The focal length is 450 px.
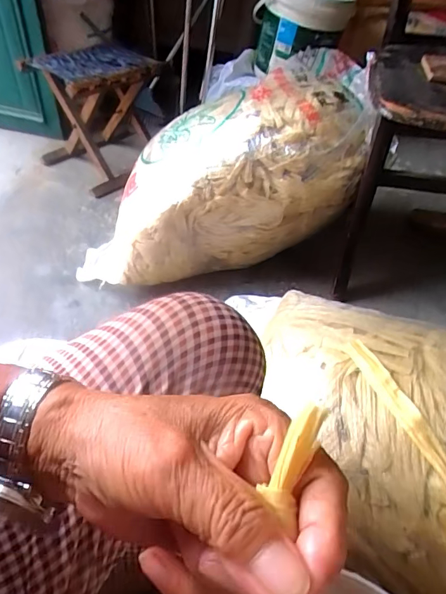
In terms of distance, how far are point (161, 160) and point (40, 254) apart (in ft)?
1.217

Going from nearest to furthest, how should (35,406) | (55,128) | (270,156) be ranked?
1. (35,406)
2. (270,156)
3. (55,128)

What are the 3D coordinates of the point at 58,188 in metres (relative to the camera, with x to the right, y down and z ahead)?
(-0.476, -0.315, 1.307)

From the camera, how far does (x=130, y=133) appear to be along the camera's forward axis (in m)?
1.496

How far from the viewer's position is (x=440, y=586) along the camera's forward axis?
0.456m

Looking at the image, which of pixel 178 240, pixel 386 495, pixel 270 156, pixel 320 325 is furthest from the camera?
pixel 178 240

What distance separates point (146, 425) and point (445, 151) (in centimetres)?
166.2

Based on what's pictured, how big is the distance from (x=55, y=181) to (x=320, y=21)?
945mm

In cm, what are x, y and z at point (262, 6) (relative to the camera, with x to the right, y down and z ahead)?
(12.7, -93.2, 144.4)

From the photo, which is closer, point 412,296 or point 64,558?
point 64,558

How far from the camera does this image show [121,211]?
39.62 inches

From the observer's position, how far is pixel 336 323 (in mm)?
650

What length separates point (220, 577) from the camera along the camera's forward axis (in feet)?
0.505

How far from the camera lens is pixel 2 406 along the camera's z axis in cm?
20.3

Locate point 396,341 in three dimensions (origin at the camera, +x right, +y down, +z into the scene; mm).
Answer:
(229, 59, 596)

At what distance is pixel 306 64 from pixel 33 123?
3.104ft

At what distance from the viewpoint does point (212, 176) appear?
2.734ft

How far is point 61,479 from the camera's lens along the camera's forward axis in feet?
0.633

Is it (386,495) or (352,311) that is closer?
(386,495)

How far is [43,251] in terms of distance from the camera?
3.489ft

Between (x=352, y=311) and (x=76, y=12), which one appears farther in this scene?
(x=76, y=12)

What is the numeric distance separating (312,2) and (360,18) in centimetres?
39.6

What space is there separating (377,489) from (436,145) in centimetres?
137.3
